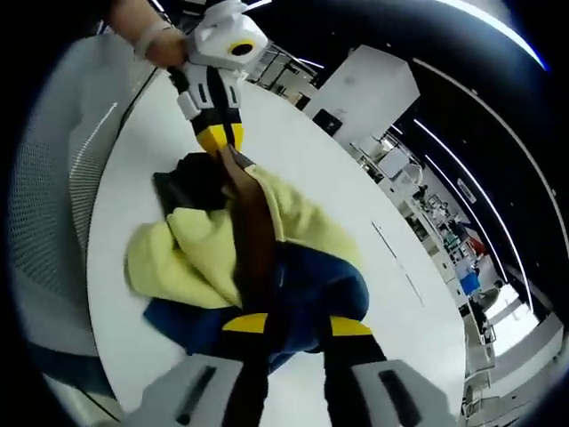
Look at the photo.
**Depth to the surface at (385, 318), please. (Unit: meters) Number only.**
0.25

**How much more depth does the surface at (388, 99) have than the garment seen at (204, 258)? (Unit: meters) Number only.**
2.07

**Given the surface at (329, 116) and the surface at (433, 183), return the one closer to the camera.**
surface at (329, 116)

